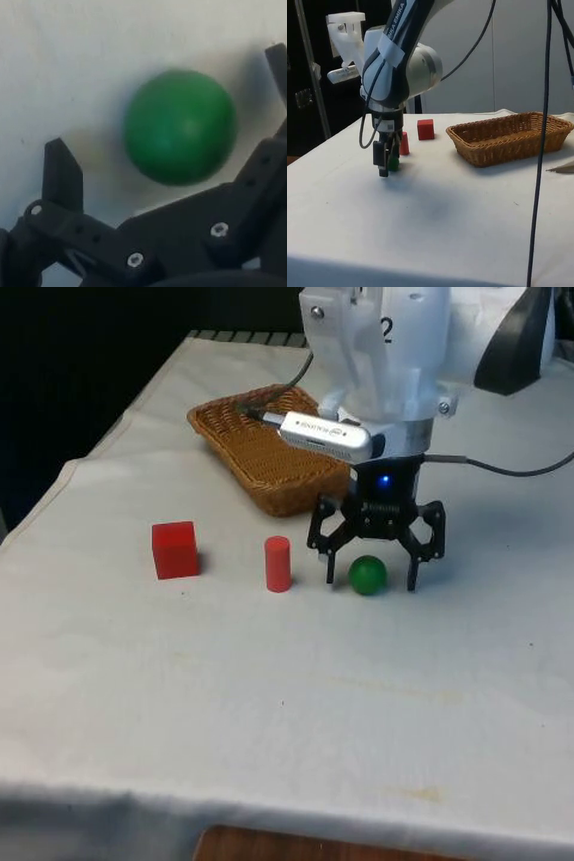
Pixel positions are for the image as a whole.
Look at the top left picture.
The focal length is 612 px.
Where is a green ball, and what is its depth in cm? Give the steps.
Pixel: (181, 125)
Edge pixels: (180, 70), (180, 185)
Apparent span = 185 − 70 = 115 px
True span ≈ 4.2 cm
Distance = focal length × true span / apparent span = 612 × 4.2 / 115 = 22.4 cm
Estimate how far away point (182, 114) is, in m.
0.214
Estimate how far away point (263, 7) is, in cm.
23.3
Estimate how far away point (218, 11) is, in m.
0.233
